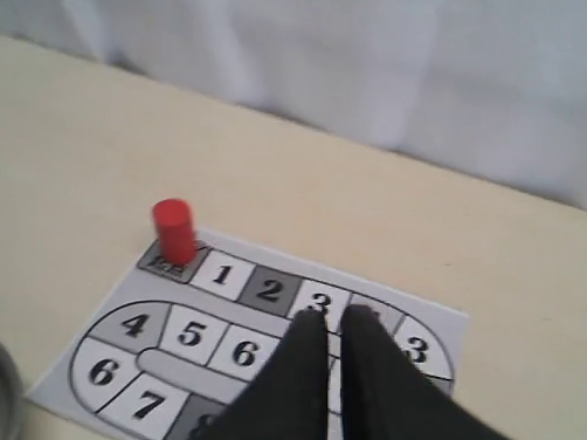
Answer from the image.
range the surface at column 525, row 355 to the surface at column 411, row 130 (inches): 11.0
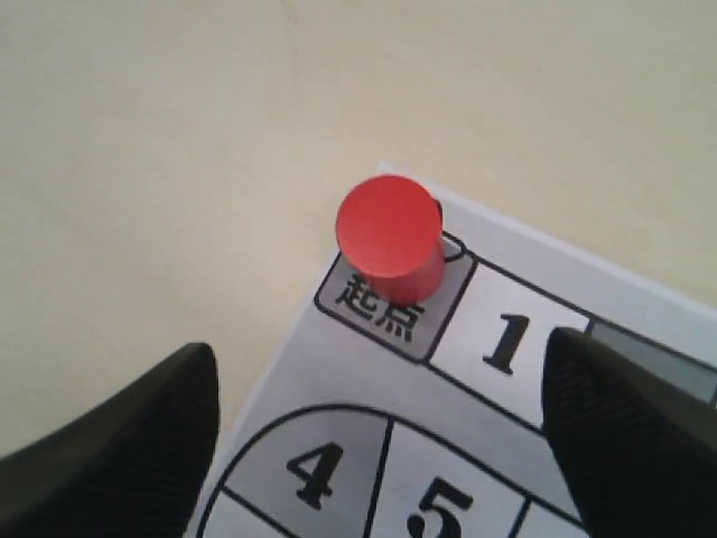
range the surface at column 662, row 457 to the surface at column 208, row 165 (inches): 8.5
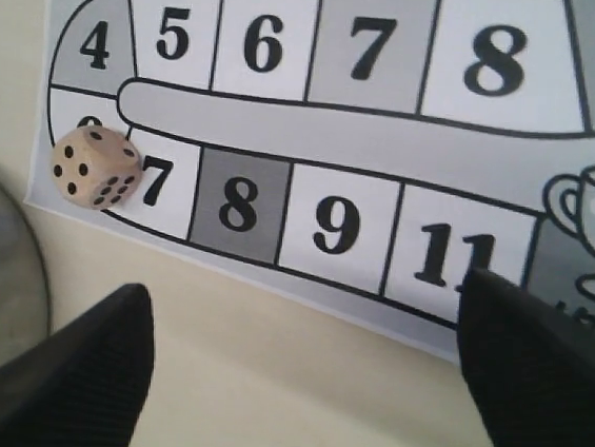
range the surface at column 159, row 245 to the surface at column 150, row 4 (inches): 4.4
